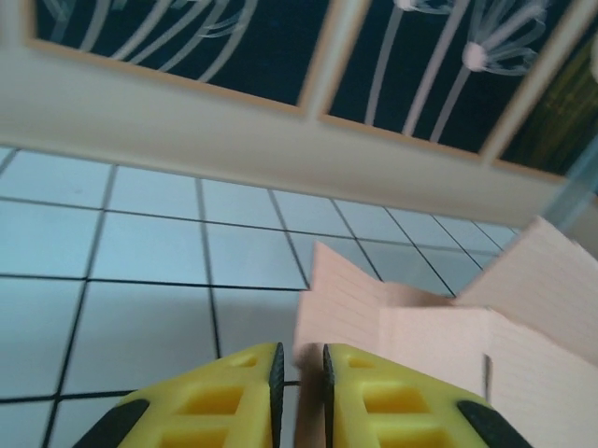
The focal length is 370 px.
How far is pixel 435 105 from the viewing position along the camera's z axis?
0.564 meters

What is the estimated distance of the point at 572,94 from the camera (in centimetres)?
62.4

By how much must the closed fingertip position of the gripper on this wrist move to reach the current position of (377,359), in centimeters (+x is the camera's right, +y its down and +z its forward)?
(1.6, -0.5, -1.3)

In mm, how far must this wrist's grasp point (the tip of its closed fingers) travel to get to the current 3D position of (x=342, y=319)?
18

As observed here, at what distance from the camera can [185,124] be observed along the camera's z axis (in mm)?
478

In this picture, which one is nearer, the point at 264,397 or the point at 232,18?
the point at 264,397

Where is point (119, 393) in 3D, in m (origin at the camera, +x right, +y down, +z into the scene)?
(-0.113, 0.106, 0.232)

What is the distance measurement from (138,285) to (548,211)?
821mm

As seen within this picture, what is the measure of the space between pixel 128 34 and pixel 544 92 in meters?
0.628

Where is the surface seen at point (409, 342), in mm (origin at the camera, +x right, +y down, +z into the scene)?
(37, 38, 122)

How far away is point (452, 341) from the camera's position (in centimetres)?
12.9

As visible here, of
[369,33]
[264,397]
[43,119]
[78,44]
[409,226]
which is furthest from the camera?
[409,226]

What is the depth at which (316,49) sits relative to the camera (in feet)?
1.539

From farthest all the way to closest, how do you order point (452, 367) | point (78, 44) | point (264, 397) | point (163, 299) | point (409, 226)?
point (409, 226), point (78, 44), point (163, 299), point (452, 367), point (264, 397)

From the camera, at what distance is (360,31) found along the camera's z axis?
1.539 feet

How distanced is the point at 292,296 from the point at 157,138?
0.280 meters

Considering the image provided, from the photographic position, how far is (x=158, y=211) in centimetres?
39.8

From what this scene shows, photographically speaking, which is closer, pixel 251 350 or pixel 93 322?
pixel 251 350

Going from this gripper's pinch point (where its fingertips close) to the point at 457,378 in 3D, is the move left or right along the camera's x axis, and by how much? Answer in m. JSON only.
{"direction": "right", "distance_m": 0.054}

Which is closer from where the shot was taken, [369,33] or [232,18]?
[232,18]

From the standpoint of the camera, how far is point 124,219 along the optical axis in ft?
1.210

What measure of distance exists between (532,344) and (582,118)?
27.68 inches

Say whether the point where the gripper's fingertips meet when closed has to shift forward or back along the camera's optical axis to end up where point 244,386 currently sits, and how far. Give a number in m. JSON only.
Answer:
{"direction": "back", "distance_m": 0.025}

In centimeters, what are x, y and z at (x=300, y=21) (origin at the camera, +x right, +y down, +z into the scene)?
(0.4, -24.9, 44.5)

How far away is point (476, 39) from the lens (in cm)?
51.9

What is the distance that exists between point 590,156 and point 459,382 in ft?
2.647

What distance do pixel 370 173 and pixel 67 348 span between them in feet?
1.574
